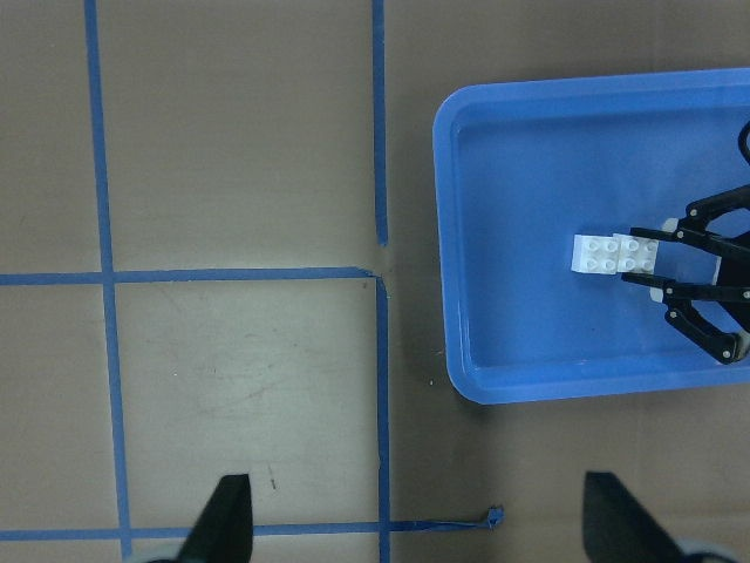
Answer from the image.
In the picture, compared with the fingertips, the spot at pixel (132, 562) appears lower.
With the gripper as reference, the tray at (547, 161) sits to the right.
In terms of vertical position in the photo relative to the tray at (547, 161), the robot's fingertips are further down.
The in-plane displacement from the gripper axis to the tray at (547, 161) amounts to 133 millimetres right and 128 millimetres up.
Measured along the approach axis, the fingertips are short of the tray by 333 millimetres.
